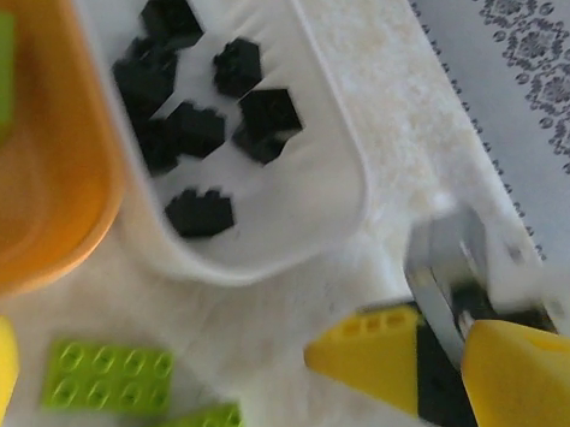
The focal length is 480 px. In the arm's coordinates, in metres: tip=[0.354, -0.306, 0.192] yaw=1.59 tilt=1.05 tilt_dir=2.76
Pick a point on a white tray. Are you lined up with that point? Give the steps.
White tray: at (328, 226)
Where the gripper would land if lowered vertically: (33, 378)
Error right in the image: about 0.152 m
Error up in the image: about 0.094 m
Image right, in the arm's axes = (cos(yaw), sin(yaw)) = (cos(1.59), sin(1.59)) = (-0.019, 1.000)
Image up, in the arm's axes = (-sin(yaw), cos(yaw)) = (-1.000, -0.019)
Move = error right * image right + error up * image up = 0.152 * (-0.019, 1.000) + 0.094 * (-1.000, -0.019) = (-0.097, 0.150) m
New position = tip + move = (0.354, -0.306) + (-0.097, 0.150) = (0.257, -0.156) m
Distance to move = sqrt((-0.097)^2 + 0.150^2) = 0.179 m
Lined up (within 0.02 m)? 0.179 >= 0.02, so no
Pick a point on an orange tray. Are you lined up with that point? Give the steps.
Orange tray: at (41, 226)
Where the gripper would land if lowered vertically: (33, 378)
Error right in the image: about -0.012 m
Error up in the image: about 0.072 m
Image right, in the arm's axes = (cos(yaw), sin(yaw)) = (cos(1.59), sin(1.59)) = (-0.019, 1.000)
Image up, in the arm's axes = (-sin(yaw), cos(yaw)) = (-1.000, -0.019)
Move = error right * image right + error up * image up = -0.012 * (-0.019, 1.000) + 0.072 * (-1.000, -0.019) = (-0.072, -0.013) m
New position = tip + move = (0.354, -0.306) + (-0.072, -0.013) = (0.282, -0.319) m
Distance to move = sqrt((-0.072)^2 + (-0.013)^2) = 0.073 m
Lined up (within 0.02 m)? 0.073 >= 0.02, so no
